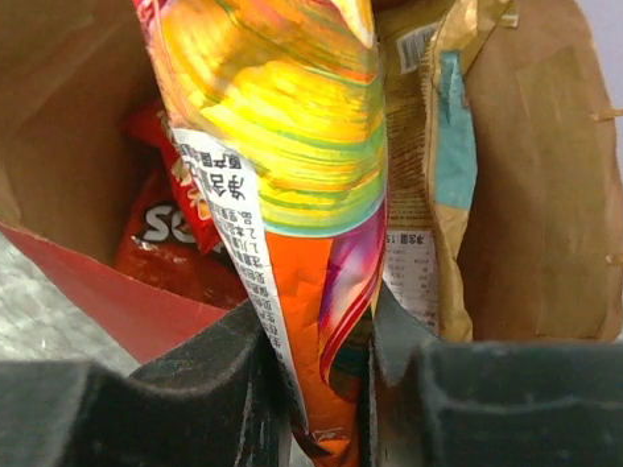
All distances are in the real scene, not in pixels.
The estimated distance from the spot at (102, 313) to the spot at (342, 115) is 208 mm.
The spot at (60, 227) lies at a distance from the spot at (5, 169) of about 47 mm.
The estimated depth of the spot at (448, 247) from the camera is 251 mm.
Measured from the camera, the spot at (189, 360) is 80 mm away.
